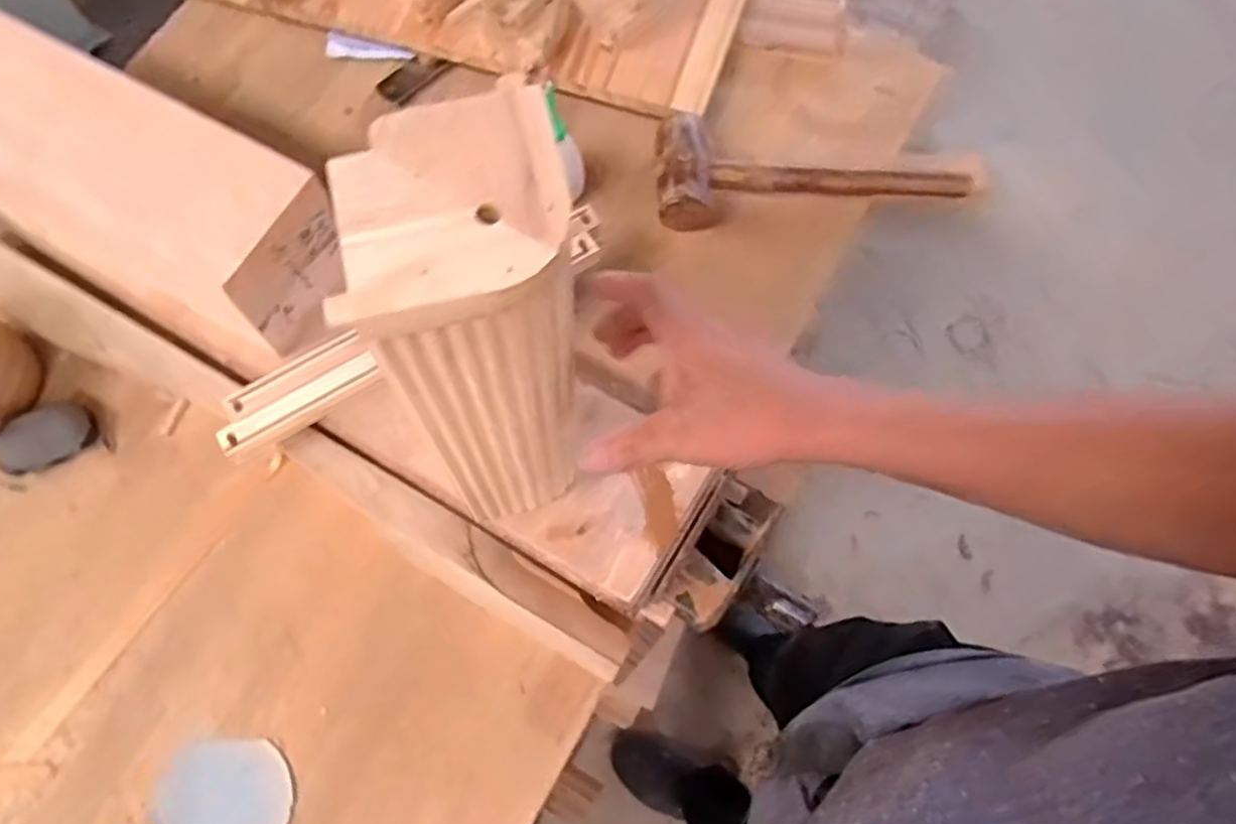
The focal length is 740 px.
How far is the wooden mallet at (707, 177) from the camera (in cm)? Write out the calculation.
Edge pixels: (655, 171), (981, 171)
True size ~ 34.0 cm
Size in pixels = 981 - 655 = 326 px
Distance from the camera = focal length * true size / size in pixels = 740 * 34.0 / 326 = 77.2 cm
